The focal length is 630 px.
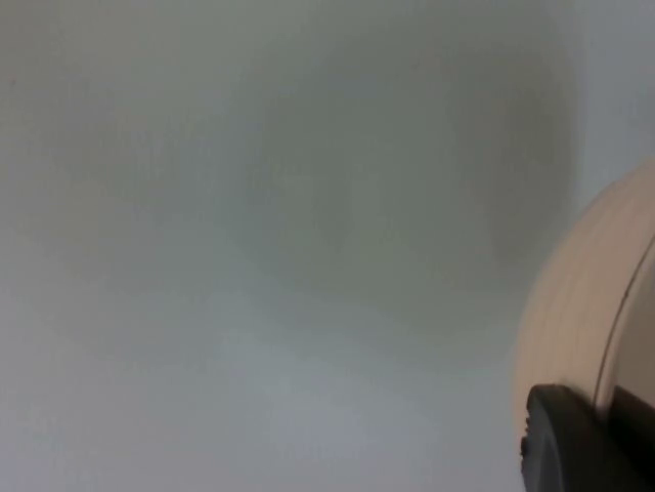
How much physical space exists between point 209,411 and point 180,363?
0.022 meters

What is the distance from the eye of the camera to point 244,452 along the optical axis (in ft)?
0.810

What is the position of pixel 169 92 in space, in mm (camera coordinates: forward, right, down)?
(222, -57, -58)

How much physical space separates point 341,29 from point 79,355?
153 mm

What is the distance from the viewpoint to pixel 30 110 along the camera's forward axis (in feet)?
0.689

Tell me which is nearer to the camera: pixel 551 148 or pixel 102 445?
pixel 102 445

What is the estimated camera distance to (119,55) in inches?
8.50

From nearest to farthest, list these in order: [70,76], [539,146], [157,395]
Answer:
[70,76], [157,395], [539,146]

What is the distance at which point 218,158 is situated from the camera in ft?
0.752

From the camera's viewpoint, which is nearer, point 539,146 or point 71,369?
point 71,369

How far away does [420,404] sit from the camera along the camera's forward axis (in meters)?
0.268

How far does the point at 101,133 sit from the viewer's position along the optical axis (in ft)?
0.713

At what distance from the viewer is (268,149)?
0.234 metres

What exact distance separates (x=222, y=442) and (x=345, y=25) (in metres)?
0.166

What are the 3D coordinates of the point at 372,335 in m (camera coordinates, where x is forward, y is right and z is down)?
(0.257, 0.017, 0.032)

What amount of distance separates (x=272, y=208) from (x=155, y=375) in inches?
2.98

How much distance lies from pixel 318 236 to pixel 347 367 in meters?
0.055

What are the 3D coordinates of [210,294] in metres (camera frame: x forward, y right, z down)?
(0.235, -0.045, 0.014)

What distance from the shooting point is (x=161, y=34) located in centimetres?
21.9

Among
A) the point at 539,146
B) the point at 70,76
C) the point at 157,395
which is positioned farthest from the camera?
the point at 539,146

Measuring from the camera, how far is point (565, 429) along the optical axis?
10.1cm

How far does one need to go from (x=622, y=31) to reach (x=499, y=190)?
0.089 metres

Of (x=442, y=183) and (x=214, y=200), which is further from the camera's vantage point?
(x=442, y=183)
